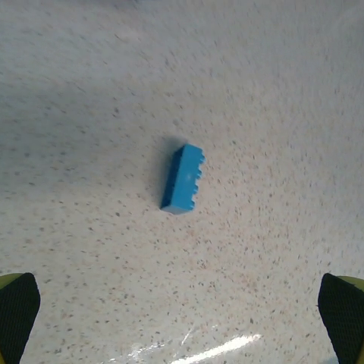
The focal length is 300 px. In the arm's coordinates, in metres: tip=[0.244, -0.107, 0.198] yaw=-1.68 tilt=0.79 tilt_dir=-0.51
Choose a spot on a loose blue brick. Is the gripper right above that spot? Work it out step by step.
Loose blue brick: at (184, 179)
Going straight down, the gripper lands at: (102, 266)
Gap right in the picture ≈ 0.064 m
Gap up in the picture ≈ 0.077 m
Picture right, in the arm's axes = (cos(yaw), sin(yaw)) = (cos(-1.68), sin(-1.68)) = (-0.109, -0.994)
Picture up, in the arm's axes = (-sin(yaw), cos(yaw)) = (0.994, -0.109)
Move = gap right × picture right + gap up × picture up = 0.064 × (-0.109, -0.994) + 0.077 × (0.994, -0.109) = (0.070, -0.072) m
New position = tip + move = (0.244, -0.107) + (0.070, -0.072) = (0.314, -0.179) m
Distance to move = √(0.070² + (-0.072)²) = 0.100 m
Lined up (within 0.02 m)? 0.100 ≥ 0.02, so no
